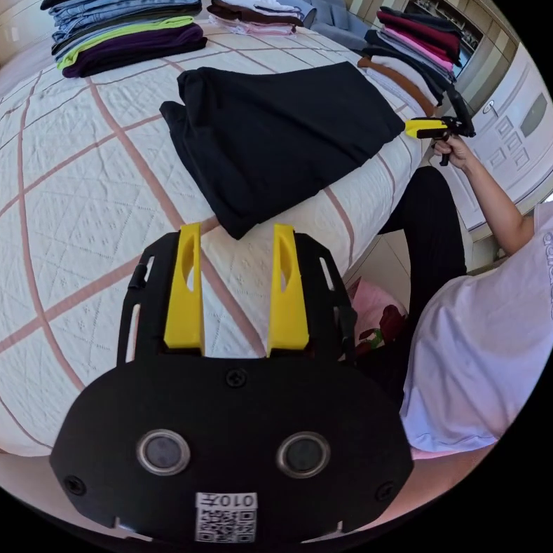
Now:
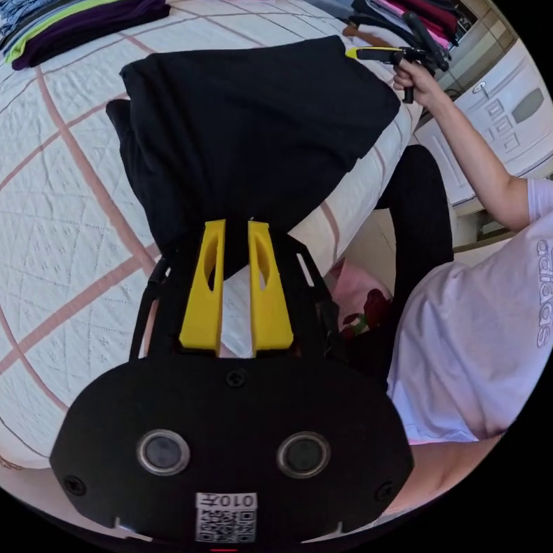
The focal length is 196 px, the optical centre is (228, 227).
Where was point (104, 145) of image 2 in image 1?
[158, 148]
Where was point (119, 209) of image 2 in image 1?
[169, 197]
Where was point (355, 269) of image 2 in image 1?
[371, 286]
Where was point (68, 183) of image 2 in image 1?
[123, 174]
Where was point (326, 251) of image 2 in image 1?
[342, 250]
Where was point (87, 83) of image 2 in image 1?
[139, 98]
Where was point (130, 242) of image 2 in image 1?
[176, 223]
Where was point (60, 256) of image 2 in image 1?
[110, 231]
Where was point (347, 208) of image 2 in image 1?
[361, 214]
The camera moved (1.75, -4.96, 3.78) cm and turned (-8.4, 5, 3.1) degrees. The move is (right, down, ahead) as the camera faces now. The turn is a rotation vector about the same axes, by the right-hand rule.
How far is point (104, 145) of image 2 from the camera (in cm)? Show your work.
Same point in image 1: (158, 148)
Lens distortion: too large to triangulate
Depth ≈ 20.7 cm
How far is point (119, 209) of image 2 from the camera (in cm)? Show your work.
Same point in image 1: (169, 197)
Lens distortion: too large to triangulate
Depth ≈ 19.1 cm
